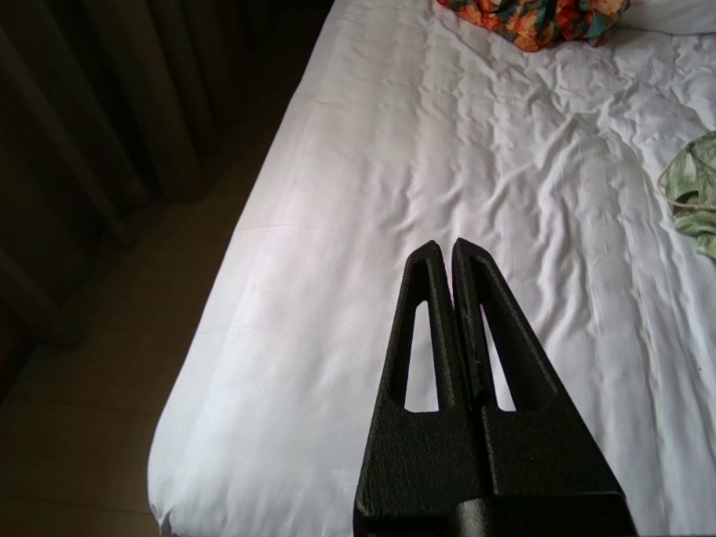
- Camera-to-pixel (114, 146) range?
- approx. 4.1 feet
- Camera-to-pixel (113, 436) range?
- approx. 3.8 feet
- Camera-to-pixel (208, 86) range?
- approx. 5.3 feet
- Camera-to-pixel (707, 491) range?
- approx. 1.6 feet
- Camera-to-pixel (621, 323) range?
- approx. 2.0 feet
- Camera-to-pixel (82, 272) range?
- approx. 4.6 feet
- What's the distance from my viewpoint to pixel (191, 129)?
- approx. 5.1 feet
